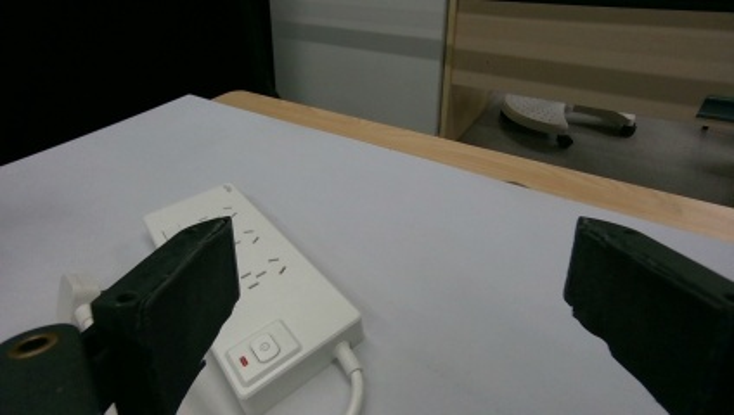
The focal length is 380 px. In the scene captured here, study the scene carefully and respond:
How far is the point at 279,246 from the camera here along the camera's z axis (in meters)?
0.30

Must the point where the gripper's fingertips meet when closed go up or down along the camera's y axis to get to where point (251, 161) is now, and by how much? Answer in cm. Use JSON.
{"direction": "up", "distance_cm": 6.2}

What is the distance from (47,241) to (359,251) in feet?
0.96

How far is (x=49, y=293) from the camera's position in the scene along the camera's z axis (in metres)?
0.30

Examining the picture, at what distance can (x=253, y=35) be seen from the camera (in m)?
1.47

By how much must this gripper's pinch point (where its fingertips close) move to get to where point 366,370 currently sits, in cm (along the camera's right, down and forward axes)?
(-0.9, 9.7, 12.5)

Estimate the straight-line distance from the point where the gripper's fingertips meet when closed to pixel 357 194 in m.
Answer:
0.28

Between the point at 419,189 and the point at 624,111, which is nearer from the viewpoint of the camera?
the point at 419,189

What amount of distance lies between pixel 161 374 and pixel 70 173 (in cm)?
50.7

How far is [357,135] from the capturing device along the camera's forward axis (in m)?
0.54

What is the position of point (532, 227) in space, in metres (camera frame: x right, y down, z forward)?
(0.151, 0.019, 0.342)

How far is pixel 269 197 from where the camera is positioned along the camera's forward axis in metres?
0.39

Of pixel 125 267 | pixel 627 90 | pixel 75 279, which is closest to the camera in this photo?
pixel 75 279

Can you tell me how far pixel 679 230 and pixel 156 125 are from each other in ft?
2.11

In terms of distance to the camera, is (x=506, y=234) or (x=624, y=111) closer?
(x=506, y=234)

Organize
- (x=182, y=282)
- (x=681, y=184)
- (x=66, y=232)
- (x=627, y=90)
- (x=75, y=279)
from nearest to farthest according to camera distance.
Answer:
(x=182, y=282)
(x=75, y=279)
(x=66, y=232)
(x=627, y=90)
(x=681, y=184)

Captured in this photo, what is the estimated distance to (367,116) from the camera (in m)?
1.72

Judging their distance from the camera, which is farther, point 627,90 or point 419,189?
point 627,90

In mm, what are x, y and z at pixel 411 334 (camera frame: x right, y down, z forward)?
(31, 87, 257)

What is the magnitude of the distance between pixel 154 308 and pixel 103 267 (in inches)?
12.74

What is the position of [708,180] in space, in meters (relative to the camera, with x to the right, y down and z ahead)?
(1.309, -0.101, 1.428)

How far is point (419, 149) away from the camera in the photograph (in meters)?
0.50

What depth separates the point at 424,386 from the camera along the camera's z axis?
22.8 centimetres

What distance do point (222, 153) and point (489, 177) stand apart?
13.02 inches

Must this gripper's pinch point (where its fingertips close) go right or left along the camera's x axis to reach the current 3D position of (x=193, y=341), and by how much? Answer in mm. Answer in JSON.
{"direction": "left", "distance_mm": 42}

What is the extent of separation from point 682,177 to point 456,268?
1.63 meters

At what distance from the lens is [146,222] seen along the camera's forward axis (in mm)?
329
